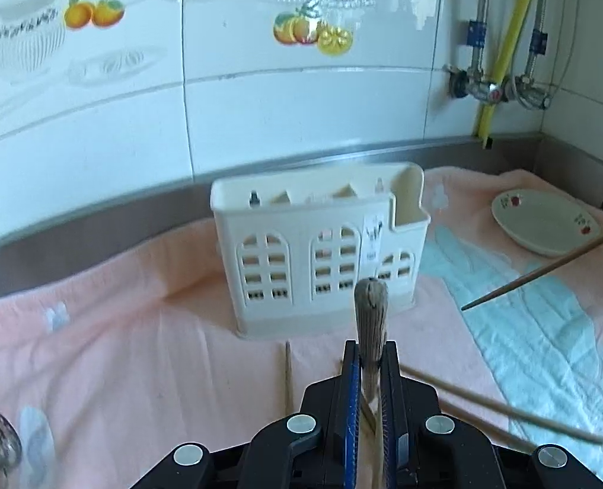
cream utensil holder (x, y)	<318, 245>
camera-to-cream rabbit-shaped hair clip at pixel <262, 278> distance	Cream rabbit-shaped hair clip not found
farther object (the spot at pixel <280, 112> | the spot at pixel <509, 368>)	The spot at pixel <280, 112>
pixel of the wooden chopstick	<371, 313>
